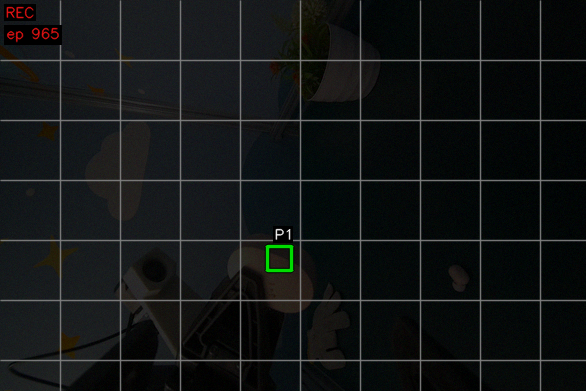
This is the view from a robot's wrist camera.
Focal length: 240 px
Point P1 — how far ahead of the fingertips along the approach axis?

Roughly 5.0 cm

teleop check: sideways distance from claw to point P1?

0.9 cm to the right

